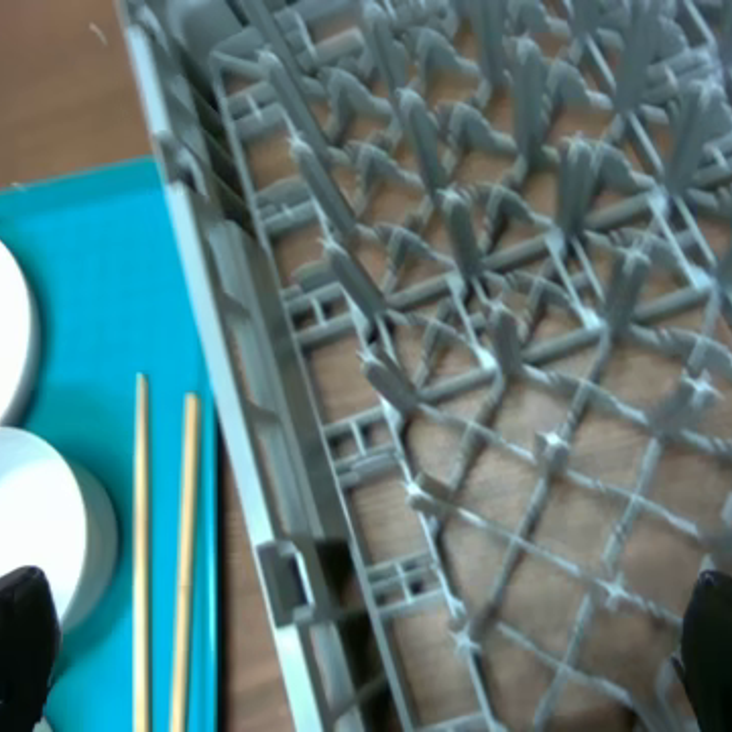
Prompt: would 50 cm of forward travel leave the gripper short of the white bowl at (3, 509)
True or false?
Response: false

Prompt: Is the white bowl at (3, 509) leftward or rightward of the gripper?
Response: left

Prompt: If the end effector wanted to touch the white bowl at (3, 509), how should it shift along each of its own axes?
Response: 20.8 cm left, 15.9 cm down, 23.1 cm forward

